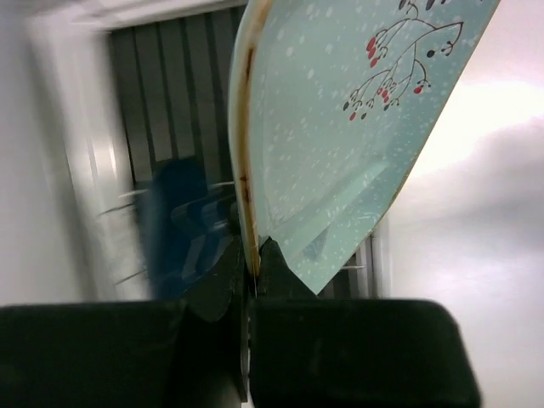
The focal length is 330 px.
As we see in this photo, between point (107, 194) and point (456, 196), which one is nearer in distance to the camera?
point (456, 196)

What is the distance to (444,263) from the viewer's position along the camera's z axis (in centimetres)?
41.6

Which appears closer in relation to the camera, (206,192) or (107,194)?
(206,192)

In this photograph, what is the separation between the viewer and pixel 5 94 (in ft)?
1.543

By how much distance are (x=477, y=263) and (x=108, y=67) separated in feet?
1.702

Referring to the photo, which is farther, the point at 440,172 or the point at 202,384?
the point at 440,172

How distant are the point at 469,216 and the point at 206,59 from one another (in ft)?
1.202

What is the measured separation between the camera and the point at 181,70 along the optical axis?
39.5cm

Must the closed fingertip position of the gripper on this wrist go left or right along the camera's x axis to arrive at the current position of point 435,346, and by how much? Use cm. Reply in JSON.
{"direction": "right", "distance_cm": 2.2}

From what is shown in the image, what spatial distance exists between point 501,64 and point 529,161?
116mm

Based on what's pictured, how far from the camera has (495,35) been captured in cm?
36.9

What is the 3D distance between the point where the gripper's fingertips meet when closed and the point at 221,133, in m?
0.272

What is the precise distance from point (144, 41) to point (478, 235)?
1.545 ft

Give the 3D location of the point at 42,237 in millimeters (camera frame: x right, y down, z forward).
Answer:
(-355, 50, 502)

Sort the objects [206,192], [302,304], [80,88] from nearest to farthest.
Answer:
[302,304] → [206,192] → [80,88]

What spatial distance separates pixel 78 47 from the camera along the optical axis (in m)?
0.418

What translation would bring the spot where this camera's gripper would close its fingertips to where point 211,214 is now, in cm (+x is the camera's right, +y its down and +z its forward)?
(-6.3, -0.7, 21.6)

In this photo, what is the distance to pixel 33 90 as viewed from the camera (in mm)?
485

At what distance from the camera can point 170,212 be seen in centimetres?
35.3

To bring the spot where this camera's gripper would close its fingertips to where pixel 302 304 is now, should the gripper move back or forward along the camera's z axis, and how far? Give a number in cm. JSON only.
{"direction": "back", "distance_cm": 11.5}

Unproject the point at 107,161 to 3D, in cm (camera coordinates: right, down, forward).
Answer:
(-22.3, -5.7, 44.0)

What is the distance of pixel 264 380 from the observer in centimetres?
3.0

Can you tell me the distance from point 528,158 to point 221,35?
38.1 cm

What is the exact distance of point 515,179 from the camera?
38.8 centimetres

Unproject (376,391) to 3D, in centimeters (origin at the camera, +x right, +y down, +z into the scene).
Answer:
(0.9, 1.6, 2.9)

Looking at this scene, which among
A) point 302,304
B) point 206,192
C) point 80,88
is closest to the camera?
point 302,304

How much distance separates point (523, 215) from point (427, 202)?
0.110 m
